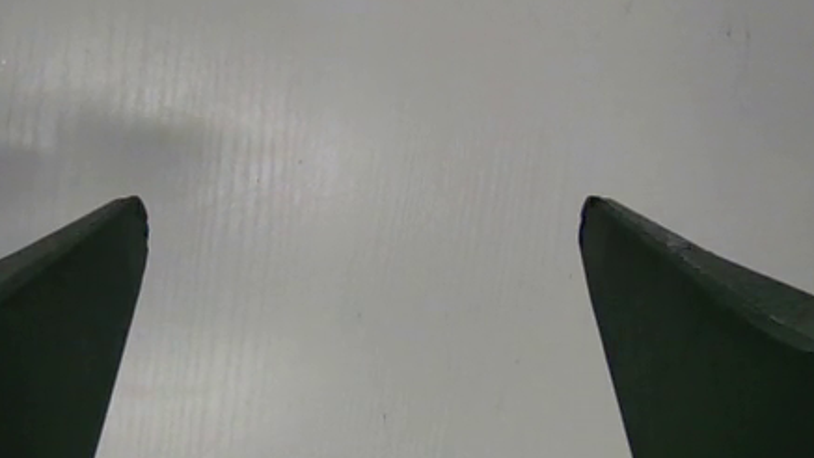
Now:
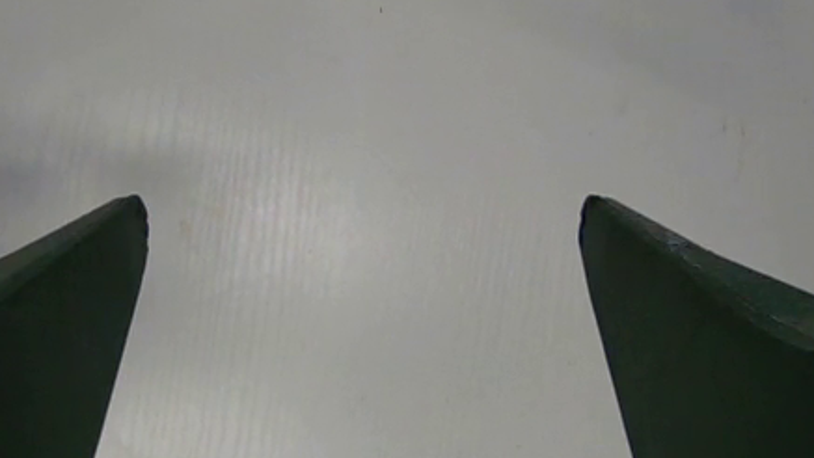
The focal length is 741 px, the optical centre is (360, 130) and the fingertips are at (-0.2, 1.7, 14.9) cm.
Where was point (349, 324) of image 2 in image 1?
[343, 240]
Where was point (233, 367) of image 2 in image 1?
[222, 290]
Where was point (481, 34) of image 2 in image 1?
out of view
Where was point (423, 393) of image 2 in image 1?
[420, 309]
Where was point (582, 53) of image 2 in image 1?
out of view
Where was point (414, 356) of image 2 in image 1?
[411, 271]
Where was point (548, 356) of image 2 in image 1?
[547, 269]
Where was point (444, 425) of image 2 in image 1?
[442, 341]
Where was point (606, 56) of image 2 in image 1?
out of view
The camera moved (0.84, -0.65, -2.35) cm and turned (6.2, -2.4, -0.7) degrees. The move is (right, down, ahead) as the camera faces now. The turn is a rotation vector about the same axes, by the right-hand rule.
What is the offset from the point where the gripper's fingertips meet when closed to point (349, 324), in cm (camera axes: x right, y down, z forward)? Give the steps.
In image 1: (343, 240)
Lens distortion: small
Without the rotation = (343, 240) rotated by (-6.2, 2.4, 0.7) degrees = (372, 324)
Parallax in x = 372 - 349 = 23 px
Pixels from centre = 372 - 360 = 12 px
Depth = (focal length × move right - pixels from centre × move ahead) / parallax = (741 × 0.84 - 12 × (-2.35)) / 23 = (622.44 - (-28.2)) / 23 = 650.64 / 23 = 28.3 cm
Right of the camera = (x - centre x) × depth / focal length = (349 - 360) × 28.3 / 741 = -0.4 cm
Down from the camera = (y - centre y) × depth / focal length = (324 - 130) × 28.3 / 741 = 7.4 cm
From the fingertips = (right, down, depth) - fingertips = (-0.4, 7.4, 28.3) - (-0.2, 1.7, 14.9) = (-0.2, 5.7, 13.4) cm
Between the fingers? no
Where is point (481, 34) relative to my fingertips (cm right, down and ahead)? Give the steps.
In image 1: out of view, so can't triangulate
Estimated depth ≈ 31.7 cm
Right of the camera = (x - centre x) × depth / focal length = (481 - 360) × 31.7 / 741 = 5.2 cm
Down from the camera = (y - centre y) × depth / focal length = (34 - 130) × 31.7 / 741 = -4.1 cm
From the fingertips = (right, down, depth) - fingertips = (5.2, -4.1, 31.7) - (-0.2, 1.7, 14.9) = (5.4, -5.8, 16.8) cm
Between the fingers? no
